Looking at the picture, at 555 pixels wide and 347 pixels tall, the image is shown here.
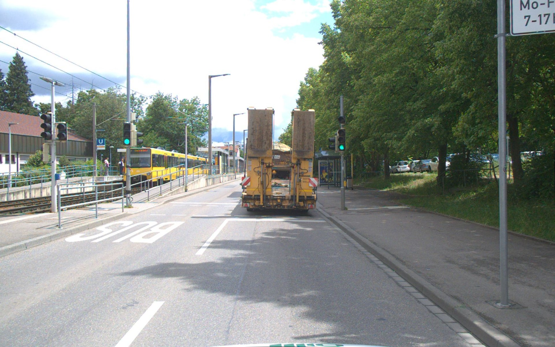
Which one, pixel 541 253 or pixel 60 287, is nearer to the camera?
pixel 60 287

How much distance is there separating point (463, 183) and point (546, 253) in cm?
1650

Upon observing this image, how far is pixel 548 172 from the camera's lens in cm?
1556

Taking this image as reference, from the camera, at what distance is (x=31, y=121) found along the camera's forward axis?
54351mm

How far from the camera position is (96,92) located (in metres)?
66.7

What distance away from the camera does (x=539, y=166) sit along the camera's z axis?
52.1ft

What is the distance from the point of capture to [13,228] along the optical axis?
1093 cm

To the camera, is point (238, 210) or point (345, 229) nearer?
point (345, 229)

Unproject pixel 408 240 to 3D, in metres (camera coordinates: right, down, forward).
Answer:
(2.60, 1.37, 9.62)

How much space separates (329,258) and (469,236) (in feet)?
11.4

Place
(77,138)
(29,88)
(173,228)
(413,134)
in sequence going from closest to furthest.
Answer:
(173,228) → (413,134) → (77,138) → (29,88)

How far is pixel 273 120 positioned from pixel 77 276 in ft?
31.0

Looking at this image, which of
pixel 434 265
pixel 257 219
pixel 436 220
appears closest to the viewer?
pixel 434 265

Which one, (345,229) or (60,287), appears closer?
(60,287)

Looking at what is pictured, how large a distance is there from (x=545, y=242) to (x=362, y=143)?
12193 millimetres

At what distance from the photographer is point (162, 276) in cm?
670

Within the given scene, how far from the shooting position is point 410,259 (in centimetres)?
774

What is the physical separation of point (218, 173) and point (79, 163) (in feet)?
45.4

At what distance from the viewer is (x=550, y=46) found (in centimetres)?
1156

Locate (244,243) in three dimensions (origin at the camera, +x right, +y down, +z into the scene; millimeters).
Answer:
(-787, 1451, 9831)

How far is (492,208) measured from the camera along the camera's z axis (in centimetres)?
1316

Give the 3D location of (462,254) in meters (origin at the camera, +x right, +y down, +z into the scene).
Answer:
(3.10, 1.36, 8.00)

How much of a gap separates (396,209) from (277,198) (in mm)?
4497
